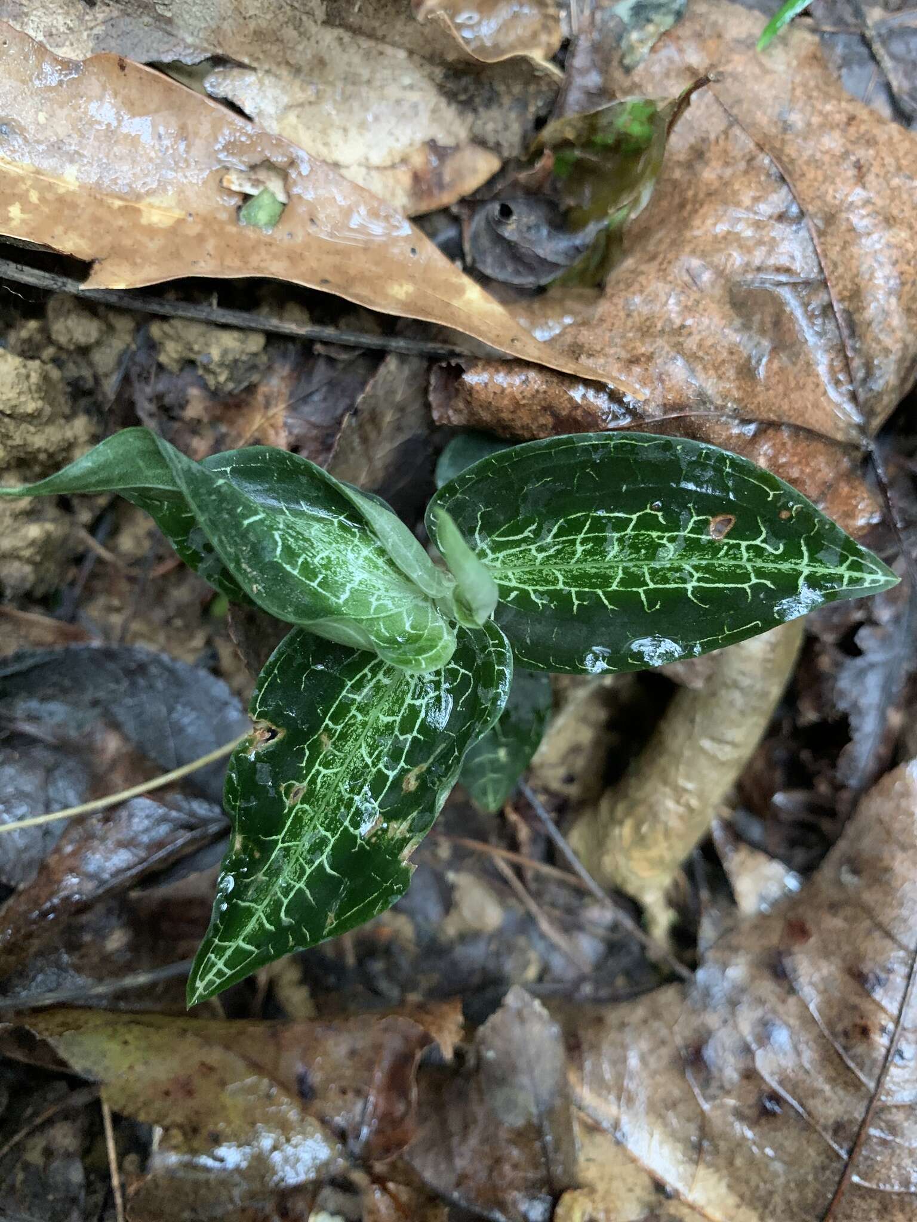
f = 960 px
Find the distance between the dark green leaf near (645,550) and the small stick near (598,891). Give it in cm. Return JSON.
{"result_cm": 5.4}

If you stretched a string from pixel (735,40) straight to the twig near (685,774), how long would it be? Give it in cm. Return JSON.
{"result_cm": 8.4}

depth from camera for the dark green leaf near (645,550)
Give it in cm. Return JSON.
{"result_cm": 8.7}

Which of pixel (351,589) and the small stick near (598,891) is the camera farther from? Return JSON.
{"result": "small stick near (598,891)"}

